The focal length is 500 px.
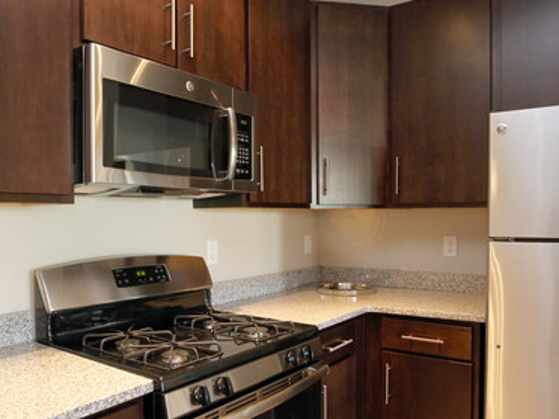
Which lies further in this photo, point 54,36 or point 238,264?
point 238,264

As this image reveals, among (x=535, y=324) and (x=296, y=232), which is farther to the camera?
(x=296, y=232)

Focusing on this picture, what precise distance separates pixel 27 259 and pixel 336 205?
1.39 meters

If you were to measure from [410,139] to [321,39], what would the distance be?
0.65 m

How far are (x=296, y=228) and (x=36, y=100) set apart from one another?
1775 millimetres

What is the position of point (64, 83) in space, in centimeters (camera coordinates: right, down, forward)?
(-60, -35, 142)

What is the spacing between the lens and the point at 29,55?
1343 mm

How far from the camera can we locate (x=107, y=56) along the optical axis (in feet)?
4.80

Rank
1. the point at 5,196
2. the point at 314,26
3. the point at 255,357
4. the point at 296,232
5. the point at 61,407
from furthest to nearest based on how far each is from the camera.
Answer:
the point at 296,232 → the point at 314,26 → the point at 255,357 → the point at 5,196 → the point at 61,407

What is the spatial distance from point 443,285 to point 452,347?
65 centimetres

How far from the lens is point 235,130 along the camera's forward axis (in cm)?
179

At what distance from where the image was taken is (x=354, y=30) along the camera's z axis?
99.1 inches

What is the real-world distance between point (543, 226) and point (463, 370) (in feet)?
2.27

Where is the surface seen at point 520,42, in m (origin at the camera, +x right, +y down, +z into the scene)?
(1.04, -0.71, 2.21)

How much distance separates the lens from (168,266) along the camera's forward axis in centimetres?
202

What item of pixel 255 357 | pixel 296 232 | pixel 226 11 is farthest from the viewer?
pixel 296 232

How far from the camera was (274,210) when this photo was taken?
2729 mm

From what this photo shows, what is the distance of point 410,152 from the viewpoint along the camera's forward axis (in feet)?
8.09

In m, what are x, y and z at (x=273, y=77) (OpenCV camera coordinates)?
(-0.03, -0.57, 2.24)

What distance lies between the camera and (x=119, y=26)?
1572 mm

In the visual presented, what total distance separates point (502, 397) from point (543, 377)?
0.54ft

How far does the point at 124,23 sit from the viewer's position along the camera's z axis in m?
1.58

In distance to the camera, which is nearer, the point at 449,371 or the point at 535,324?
the point at 535,324
